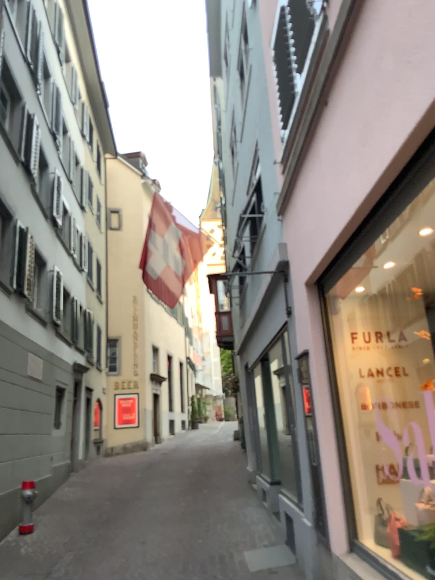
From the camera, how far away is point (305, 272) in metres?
3.88

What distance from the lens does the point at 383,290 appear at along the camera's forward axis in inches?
159

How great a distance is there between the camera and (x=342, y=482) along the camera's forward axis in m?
3.74

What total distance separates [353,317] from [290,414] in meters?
1.37

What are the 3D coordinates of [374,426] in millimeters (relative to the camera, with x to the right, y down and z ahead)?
(1263, 1117, 3861)

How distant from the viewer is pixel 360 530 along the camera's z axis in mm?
3699

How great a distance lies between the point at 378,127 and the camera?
2.37 meters

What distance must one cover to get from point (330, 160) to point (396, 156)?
1.05 meters

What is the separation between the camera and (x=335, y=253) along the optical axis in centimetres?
344

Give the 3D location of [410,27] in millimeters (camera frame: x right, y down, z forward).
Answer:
(798, -1087, 1978)

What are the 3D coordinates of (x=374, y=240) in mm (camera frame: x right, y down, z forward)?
(971, -301, 2969)

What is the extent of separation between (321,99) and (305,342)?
78.5 inches

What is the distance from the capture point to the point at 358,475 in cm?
382

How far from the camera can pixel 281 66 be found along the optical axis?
4.11m

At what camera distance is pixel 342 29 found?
2770 millimetres
